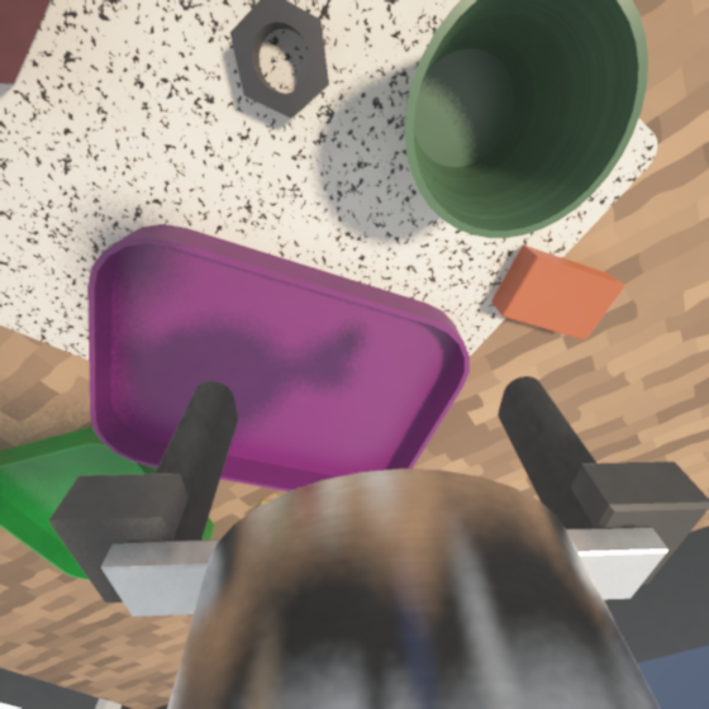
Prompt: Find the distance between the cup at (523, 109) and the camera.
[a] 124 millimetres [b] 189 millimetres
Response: b

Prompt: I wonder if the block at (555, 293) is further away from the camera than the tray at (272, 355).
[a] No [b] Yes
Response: a

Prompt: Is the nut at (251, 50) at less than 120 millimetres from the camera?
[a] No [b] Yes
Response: a

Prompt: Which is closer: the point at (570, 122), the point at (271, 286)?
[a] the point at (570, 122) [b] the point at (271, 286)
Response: a

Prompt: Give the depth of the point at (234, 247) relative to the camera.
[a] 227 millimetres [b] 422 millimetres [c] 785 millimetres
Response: a

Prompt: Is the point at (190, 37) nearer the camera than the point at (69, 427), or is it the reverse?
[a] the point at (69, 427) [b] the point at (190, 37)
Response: b

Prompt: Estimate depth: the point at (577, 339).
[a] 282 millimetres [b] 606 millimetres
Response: a

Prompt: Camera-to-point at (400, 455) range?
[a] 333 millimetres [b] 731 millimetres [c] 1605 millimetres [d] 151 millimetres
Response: a

